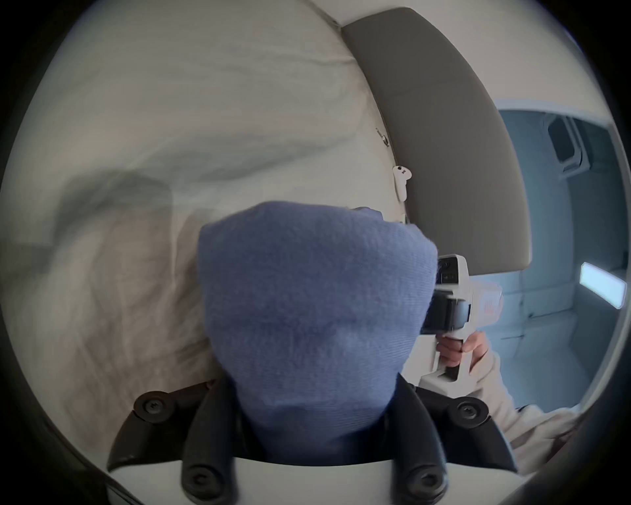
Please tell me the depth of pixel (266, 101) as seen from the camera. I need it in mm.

107 millimeters

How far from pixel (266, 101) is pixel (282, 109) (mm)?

18 millimeters

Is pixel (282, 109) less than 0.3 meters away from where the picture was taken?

yes

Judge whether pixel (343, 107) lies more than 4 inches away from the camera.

yes

